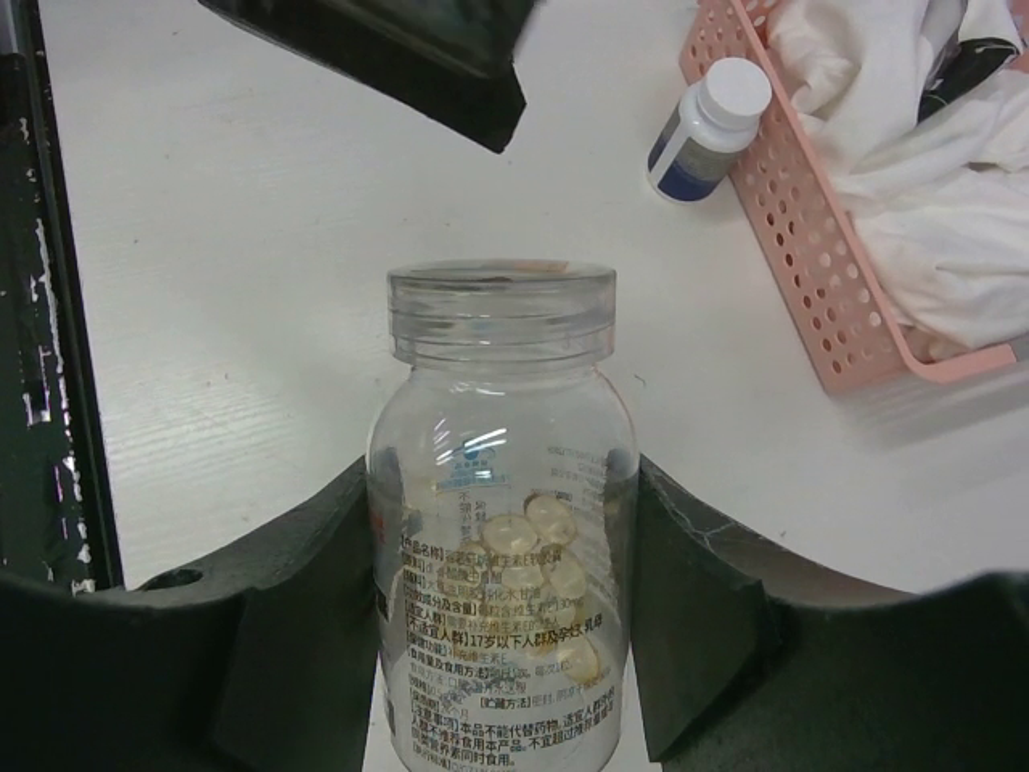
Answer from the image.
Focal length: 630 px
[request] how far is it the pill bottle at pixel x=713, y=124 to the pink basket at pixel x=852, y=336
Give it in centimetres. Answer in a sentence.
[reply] The distance of the pill bottle at pixel x=713, y=124 from the pink basket at pixel x=852, y=336 is about 15 centimetres.
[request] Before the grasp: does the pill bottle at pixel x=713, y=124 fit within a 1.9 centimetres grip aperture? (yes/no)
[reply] no
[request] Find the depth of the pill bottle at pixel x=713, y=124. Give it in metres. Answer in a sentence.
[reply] In camera coordinates, the pill bottle at pixel x=713, y=124 has a depth of 0.36 metres.
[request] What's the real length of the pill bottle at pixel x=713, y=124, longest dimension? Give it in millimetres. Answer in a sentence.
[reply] The true length of the pill bottle at pixel x=713, y=124, not its pixel size, is 93 millimetres.
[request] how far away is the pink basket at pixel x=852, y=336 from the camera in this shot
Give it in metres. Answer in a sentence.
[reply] The depth of the pink basket at pixel x=852, y=336 is 0.36 metres.
